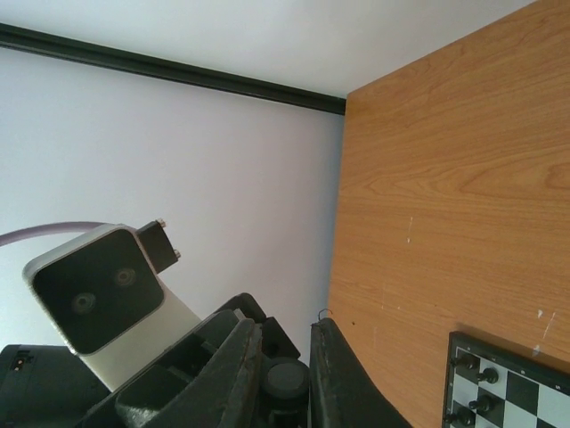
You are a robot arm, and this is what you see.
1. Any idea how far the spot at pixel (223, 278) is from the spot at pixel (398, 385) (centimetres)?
37.5 cm
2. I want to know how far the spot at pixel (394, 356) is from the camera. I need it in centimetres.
54.7 cm
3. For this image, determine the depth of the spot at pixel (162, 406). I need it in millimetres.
119 mm
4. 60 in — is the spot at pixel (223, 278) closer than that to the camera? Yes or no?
yes
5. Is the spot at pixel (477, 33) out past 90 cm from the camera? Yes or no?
no
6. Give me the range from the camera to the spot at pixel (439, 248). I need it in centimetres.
48.2 cm
